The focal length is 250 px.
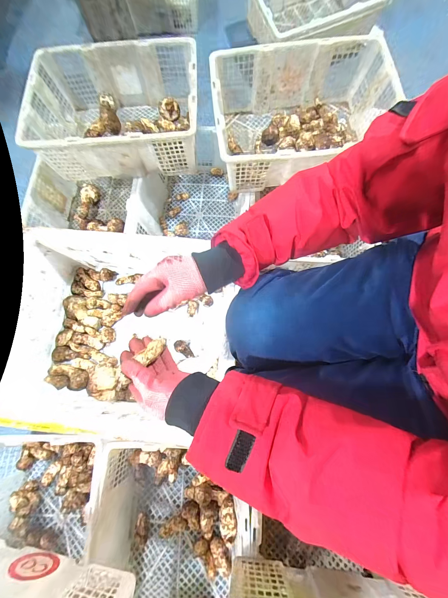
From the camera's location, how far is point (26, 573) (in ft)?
1.552

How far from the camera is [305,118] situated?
72.4 cm

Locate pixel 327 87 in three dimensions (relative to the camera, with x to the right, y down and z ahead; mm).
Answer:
(316, -643, 752)

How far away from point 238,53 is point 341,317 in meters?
0.752

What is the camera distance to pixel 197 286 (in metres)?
0.336

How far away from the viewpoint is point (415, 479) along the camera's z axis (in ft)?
0.700

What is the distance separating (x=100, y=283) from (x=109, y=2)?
2.895 ft

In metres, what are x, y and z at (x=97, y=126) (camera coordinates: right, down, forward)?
(-0.390, -0.528, 0.759)

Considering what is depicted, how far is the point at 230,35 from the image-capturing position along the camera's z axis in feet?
3.775

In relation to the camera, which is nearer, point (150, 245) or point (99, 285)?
point (150, 245)

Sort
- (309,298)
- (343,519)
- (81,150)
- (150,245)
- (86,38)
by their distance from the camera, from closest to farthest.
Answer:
(343,519) < (309,298) < (150,245) < (81,150) < (86,38)

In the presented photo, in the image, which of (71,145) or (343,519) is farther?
(71,145)

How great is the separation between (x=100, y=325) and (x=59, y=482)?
453mm

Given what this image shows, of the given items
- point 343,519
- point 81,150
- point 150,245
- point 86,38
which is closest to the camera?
point 343,519

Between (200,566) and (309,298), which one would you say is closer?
(309,298)

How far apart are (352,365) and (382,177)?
25.6 cm

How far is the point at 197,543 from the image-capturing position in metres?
0.654

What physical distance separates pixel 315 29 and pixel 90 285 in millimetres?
1185

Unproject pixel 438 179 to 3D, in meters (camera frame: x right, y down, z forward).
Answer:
(0.204, -0.114, 0.235)

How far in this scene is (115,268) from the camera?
0.754 m

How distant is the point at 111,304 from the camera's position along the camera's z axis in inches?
29.67

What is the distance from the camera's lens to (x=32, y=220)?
0.803m

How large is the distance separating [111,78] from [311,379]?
1.031 meters
